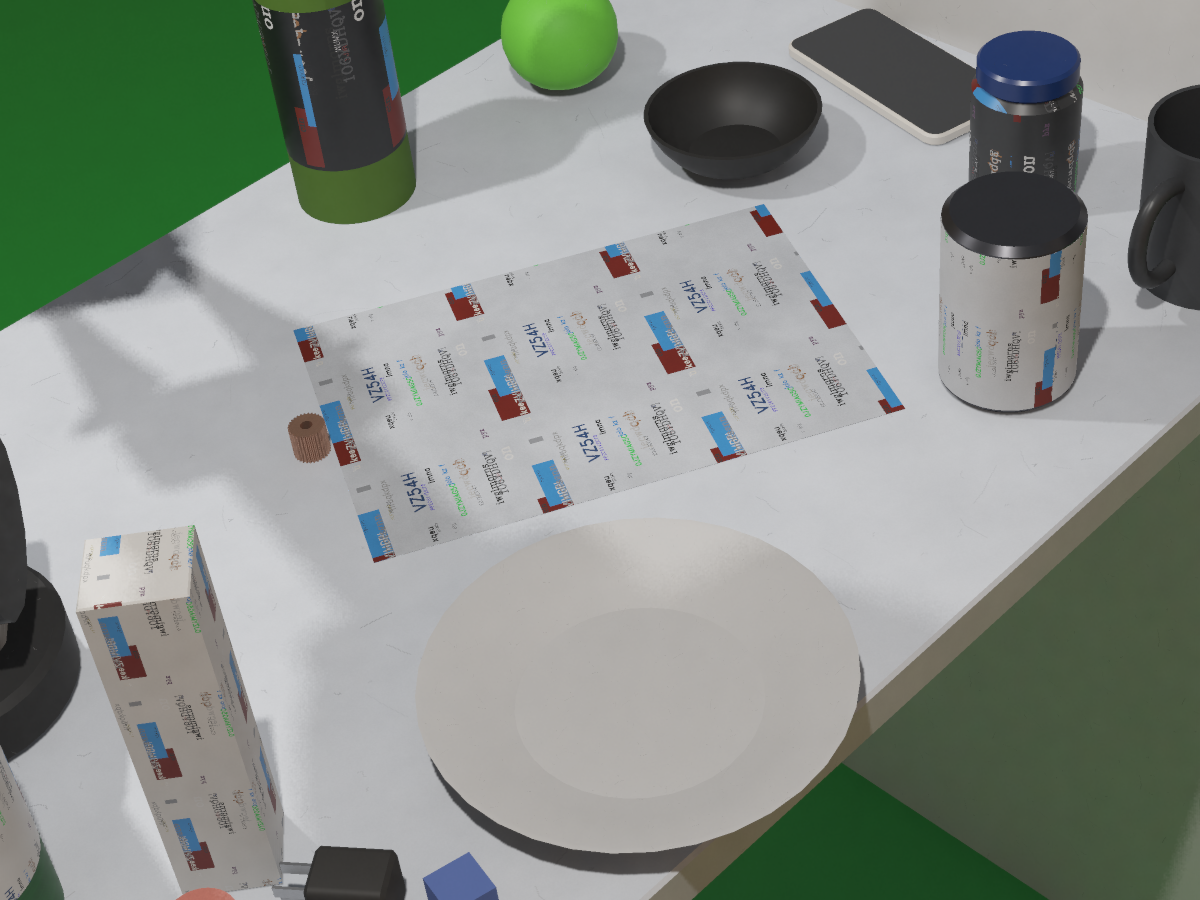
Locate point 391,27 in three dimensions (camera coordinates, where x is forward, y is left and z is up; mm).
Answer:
(3137, 316, 640)

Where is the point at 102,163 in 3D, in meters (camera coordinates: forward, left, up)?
(2.929, 0.703, 0.405)

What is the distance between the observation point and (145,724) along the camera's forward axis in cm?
84.4

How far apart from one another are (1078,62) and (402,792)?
57.4 centimetres

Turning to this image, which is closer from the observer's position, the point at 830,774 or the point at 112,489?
the point at 112,489

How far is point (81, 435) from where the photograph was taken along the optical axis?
1167 mm

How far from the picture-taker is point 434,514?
42.96 inches

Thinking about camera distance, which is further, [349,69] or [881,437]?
[349,69]

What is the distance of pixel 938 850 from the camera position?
1919 mm

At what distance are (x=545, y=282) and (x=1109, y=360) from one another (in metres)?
0.331

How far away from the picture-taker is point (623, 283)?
1.225 metres

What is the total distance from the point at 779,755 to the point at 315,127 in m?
0.524

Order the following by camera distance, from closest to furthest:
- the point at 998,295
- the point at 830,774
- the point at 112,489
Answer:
the point at 998,295, the point at 112,489, the point at 830,774

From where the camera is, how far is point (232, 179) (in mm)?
2867

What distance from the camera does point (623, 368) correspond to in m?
1.166

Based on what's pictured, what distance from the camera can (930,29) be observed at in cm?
139.3

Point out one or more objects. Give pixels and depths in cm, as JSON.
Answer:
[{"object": "jar", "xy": [1026, 107], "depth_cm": 118.3}, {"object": "phone", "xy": [892, 73], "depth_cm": 135.3}]

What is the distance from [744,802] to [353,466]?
1.072ft
